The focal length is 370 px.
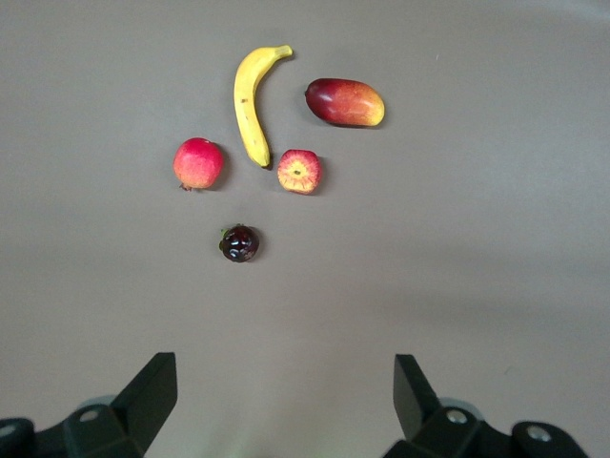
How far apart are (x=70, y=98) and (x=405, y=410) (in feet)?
2.398

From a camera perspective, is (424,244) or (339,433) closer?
(424,244)

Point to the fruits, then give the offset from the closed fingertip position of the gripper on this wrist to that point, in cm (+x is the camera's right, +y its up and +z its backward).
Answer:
(240, 244), offset (-9.7, 4.4, -42.8)

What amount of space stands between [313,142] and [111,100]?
1.155 ft

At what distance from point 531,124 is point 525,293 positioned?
0.888 ft

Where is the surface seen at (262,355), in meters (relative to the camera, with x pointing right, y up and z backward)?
(-0.081, -0.219, -0.662)

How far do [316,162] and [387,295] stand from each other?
254mm

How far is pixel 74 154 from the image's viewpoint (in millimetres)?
644

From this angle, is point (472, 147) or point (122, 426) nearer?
point (122, 426)

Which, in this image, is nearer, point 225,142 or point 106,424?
point 106,424

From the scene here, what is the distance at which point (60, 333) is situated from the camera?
69.3 centimetres

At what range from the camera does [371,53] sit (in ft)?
1.902

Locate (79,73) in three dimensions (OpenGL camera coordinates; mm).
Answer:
(-390, 272, -625)

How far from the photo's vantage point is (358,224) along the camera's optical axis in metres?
0.616

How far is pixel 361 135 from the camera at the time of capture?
0.597m

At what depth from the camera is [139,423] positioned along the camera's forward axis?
11.8cm

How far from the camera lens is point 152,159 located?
63.2 centimetres

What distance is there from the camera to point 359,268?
2.049ft
